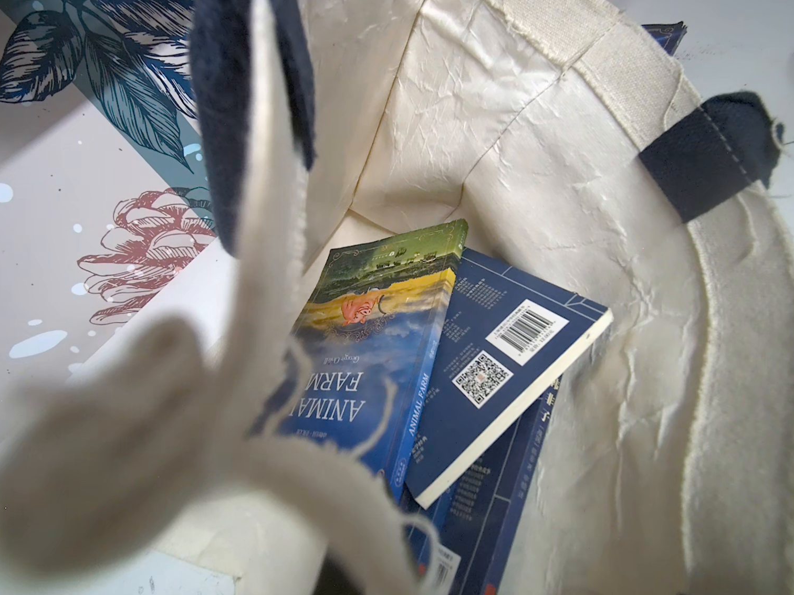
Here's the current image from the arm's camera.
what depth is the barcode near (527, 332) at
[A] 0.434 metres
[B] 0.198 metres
B
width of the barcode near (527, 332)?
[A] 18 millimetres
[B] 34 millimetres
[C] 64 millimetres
B
